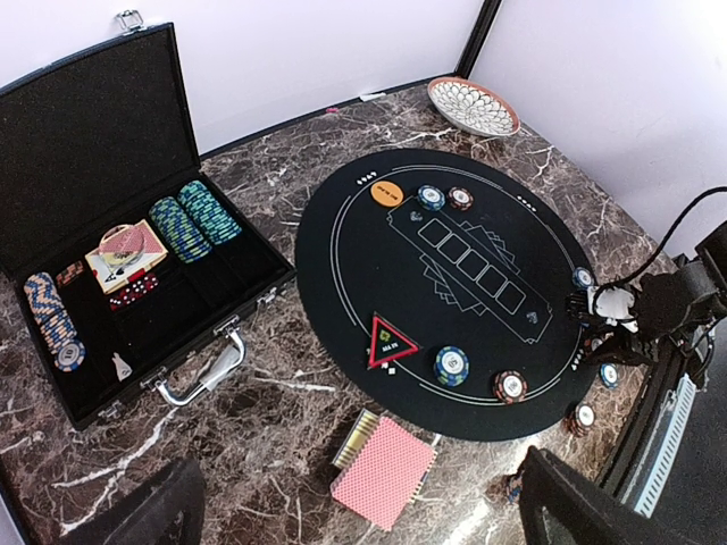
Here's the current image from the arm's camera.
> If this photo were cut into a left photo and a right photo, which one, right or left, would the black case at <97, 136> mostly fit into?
Left
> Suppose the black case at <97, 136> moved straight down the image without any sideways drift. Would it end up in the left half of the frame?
Yes
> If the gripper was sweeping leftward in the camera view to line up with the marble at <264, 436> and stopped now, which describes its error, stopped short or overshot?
Stopped short
